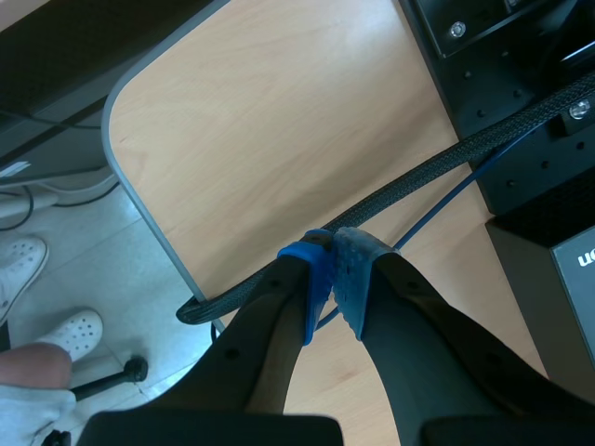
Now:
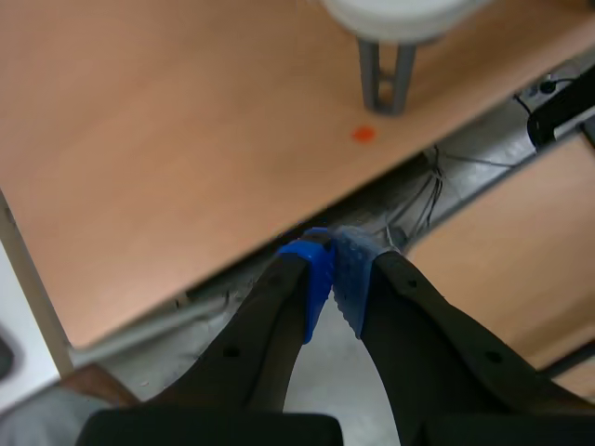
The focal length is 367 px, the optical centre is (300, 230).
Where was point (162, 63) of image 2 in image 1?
out of view
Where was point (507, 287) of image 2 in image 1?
[254, 148]
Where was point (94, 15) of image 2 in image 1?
out of view
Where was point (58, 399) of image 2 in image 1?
out of view
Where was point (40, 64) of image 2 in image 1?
out of view
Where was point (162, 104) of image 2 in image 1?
out of view
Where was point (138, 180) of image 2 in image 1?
out of view
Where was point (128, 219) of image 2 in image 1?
out of view
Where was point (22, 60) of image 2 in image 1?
out of view
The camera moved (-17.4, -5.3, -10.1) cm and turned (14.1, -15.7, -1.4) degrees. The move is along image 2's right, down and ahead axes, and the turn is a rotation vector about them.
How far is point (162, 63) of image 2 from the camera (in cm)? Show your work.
Same point in image 1: out of view, so can't triangulate
Estimated depth ≈ 48.6 cm
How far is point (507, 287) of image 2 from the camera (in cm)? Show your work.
Same point in image 1: (254, 148)
Lens distortion: small
Corrected for the turn = (254, 148) rotated by (-14.1, 15.7, 1.4) degrees = (356, 240)
Shift in x = 356 − 507 = -151 px
Pixels from centre = 356 − 300 = 56 px
Depth = (focal length × move right − pixels from centre × move ahead) / shift = (367 × (-17.4) − 56 × (-10.1)) / (-151) = (-6385.8 − (-565.6)) / (-151) = -5820.2 / (-151) = 38.5 cm
